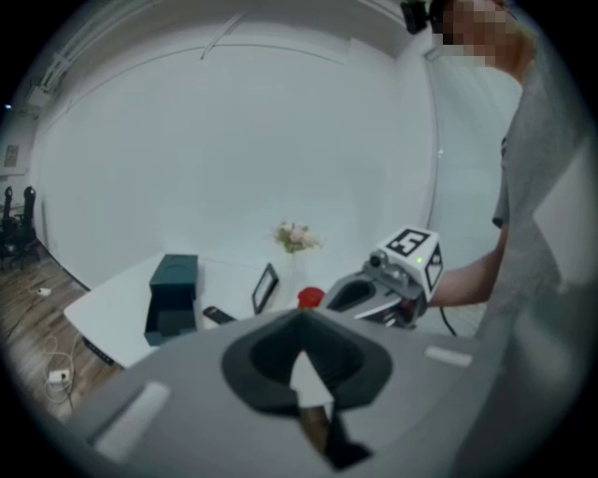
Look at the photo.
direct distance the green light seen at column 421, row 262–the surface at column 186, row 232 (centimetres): 88.7
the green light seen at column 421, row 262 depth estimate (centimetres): 12.8
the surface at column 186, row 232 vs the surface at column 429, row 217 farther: surface at column 186, row 232
